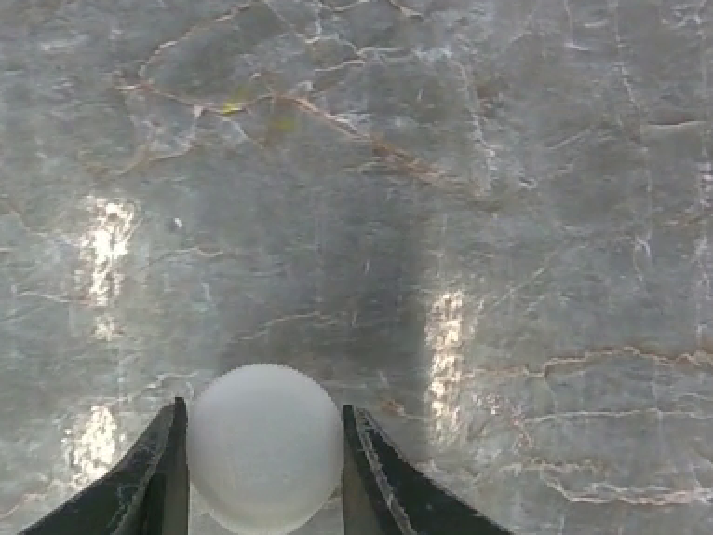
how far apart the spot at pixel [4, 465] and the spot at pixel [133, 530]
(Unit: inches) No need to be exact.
My estimate is 4 inches.

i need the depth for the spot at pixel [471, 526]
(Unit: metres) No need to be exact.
I'd say 0.09 metres.

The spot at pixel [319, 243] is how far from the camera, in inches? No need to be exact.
Somewhere near 6 inches.

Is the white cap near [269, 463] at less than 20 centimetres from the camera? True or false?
true

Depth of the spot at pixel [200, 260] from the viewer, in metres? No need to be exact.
Roughly 0.16 metres.

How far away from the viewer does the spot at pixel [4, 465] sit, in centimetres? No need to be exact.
16 centimetres, roughly.

